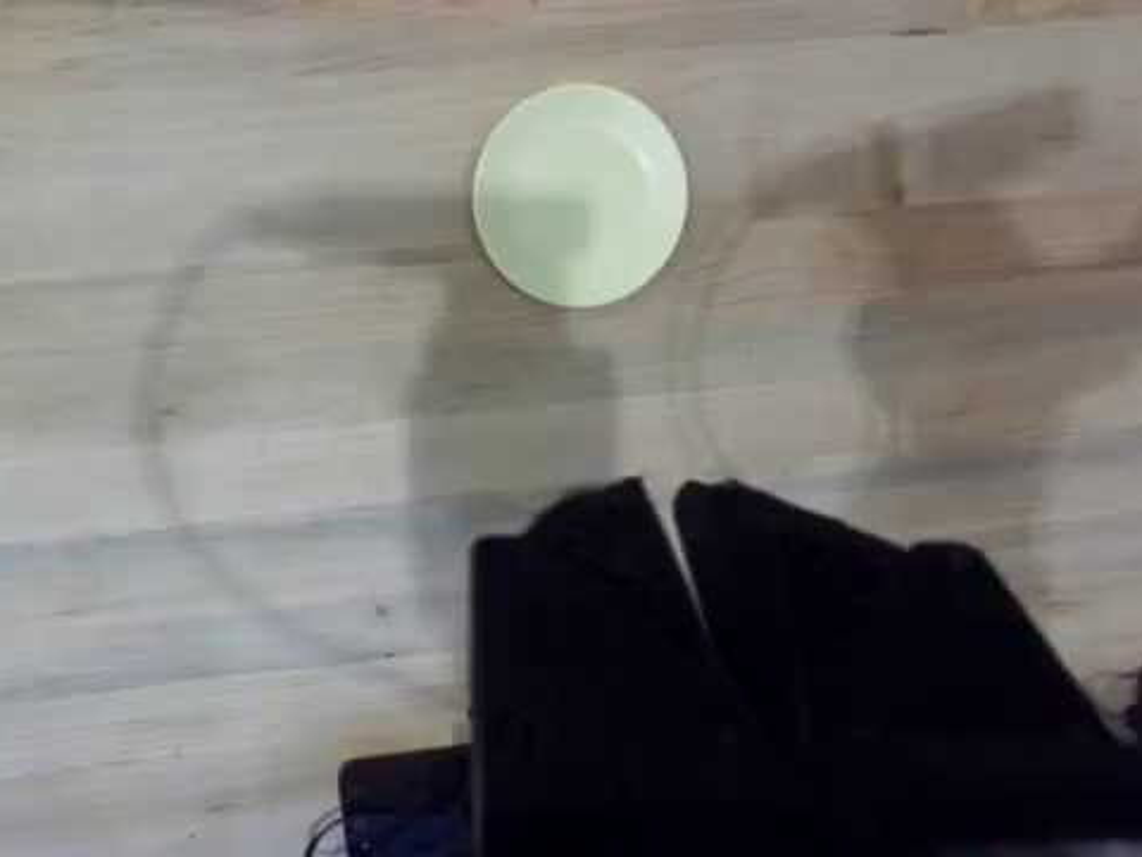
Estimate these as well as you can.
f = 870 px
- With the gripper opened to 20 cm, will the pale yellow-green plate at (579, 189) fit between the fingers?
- Yes
